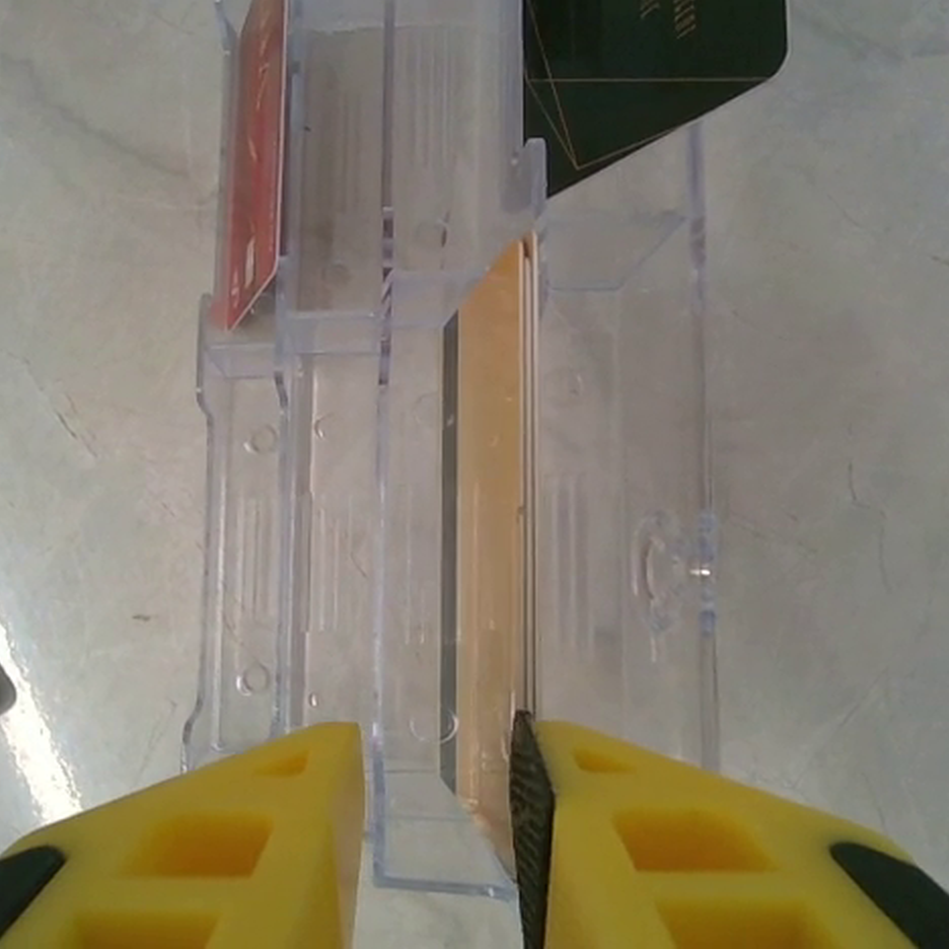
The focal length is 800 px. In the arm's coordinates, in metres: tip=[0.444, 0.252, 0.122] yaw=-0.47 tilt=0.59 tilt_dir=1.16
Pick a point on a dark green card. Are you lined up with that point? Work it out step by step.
Dark green card: at (651, 45)
Spot straight below the gripper: (456, 659)
Error right in the image: about 0.031 m
Error up in the image: about 0.095 m
Image right, in the arm's axes = (cos(yaw), sin(yaw)) = (cos(-0.47), sin(-0.47)) = (0.892, -0.453)
Image up, in the arm's axes = (-sin(yaw), cos(yaw)) = (0.453, 0.892)
Move = error right * image right + error up * image up = 0.031 * (0.892, -0.453) + 0.095 * (0.453, 0.892) = (0.071, 0.071) m
Target = tip + move = (0.444, 0.252) + (0.071, 0.071) = (0.515, 0.323) m
Length of the move = sqrt(0.071^2 + 0.071^2) = 0.100 m
Lined up (within 0.02 m)? 0.100 >= 0.02, so no
